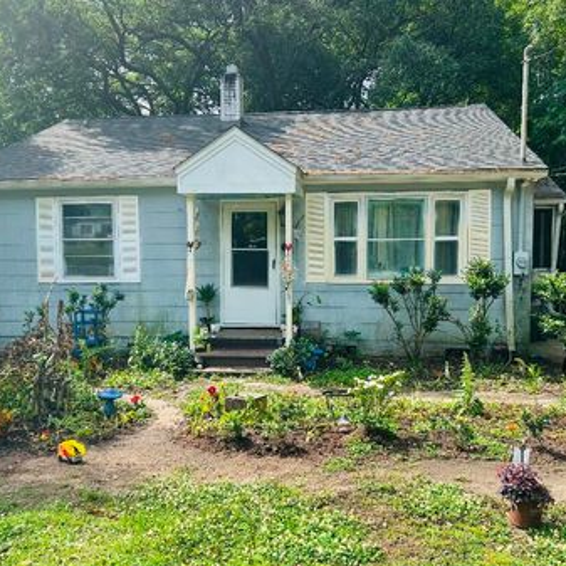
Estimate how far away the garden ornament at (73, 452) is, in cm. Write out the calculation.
Opposite edges: (56, 451), (86, 451)
Physical size: about 26.5 cm
Apparent size = 86 - 56 = 30 px
Focal length: about 590 px
Depth = focal length * physical size / apparent size = 590 * 26.5 / 30 = 521.2 cm
